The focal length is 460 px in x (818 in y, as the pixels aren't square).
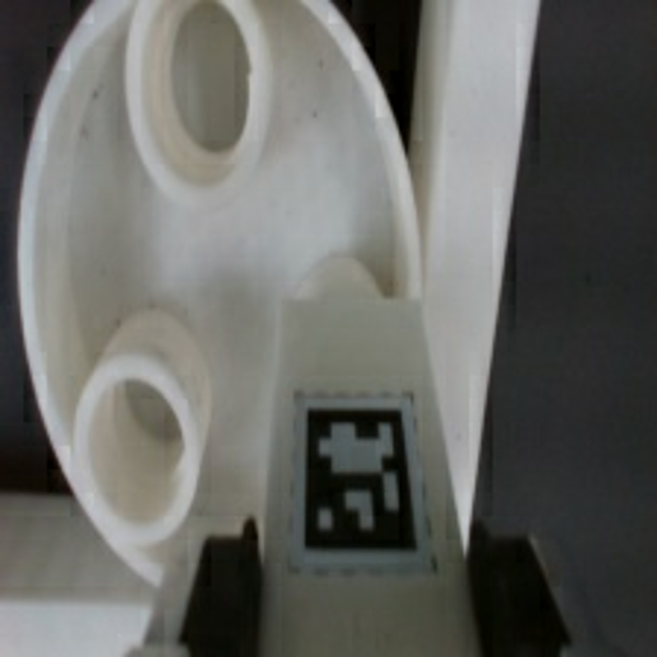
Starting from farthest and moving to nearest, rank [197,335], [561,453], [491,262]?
[561,453] > [197,335] > [491,262]

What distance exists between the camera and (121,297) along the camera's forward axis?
13.7cm

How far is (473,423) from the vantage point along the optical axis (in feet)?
0.43

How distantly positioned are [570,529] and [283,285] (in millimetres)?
124

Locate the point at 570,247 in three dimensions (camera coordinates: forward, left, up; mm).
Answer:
(155, -79, 14)

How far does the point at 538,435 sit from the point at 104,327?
0.483 ft

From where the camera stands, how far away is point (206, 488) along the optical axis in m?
0.15

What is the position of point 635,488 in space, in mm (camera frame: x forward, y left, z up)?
(178, -115, -36)

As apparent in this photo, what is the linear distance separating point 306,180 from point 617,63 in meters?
0.10

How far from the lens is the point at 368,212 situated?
13.5cm

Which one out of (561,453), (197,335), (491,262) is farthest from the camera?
(561,453)

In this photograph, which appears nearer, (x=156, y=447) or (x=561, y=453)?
(x=156, y=447)

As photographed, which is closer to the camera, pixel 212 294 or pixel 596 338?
pixel 212 294

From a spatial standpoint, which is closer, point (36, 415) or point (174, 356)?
point (174, 356)

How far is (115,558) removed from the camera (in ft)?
0.48

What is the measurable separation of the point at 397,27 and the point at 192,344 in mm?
80

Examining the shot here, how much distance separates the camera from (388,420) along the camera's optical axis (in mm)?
82

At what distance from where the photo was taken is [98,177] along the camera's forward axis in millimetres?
129

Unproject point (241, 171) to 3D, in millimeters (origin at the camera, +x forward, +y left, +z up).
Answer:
(119, 23, 22)

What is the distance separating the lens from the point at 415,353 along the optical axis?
0.09m

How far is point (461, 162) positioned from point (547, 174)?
0.161ft

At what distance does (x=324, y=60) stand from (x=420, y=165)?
31 mm

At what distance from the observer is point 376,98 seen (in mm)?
112
